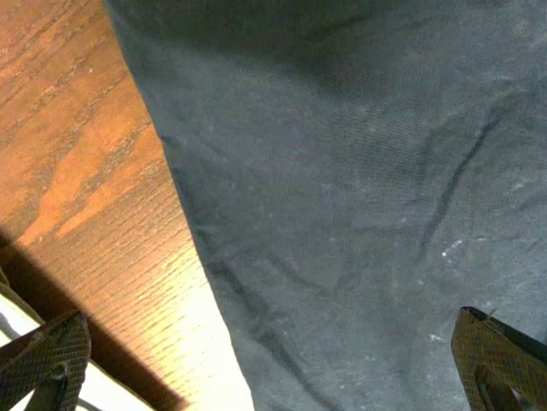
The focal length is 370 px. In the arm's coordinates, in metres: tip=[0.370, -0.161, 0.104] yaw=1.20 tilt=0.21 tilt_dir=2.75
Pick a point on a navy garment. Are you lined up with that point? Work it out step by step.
Navy garment: pixel (399, 135)
Going straight down, the gripper lands at: (267, 225)
Error right in the image ~ 0.060 m
Error up in the image ~ 0.049 m
Image right, in the arm's axes = (cos(yaw), sin(yaw)) = (cos(1.20), sin(1.20)) = (0.362, 0.932)
Image up, in the arm's axes = (-sin(yaw), cos(yaw)) = (-0.932, 0.362)
Move = error right * image right + error up * image up = 0.060 * (0.362, 0.932) + 0.049 * (-0.932, 0.362) = (-0.024, 0.074) m
Target = tip + move = (0.370, -0.161) + (-0.024, 0.074) = (0.346, -0.087) m
Length of the move = sqrt((-0.024)**2 + 0.074**2) = 0.078 m
Lined up (within 0.02 m)? 0.078 >= 0.02, so no
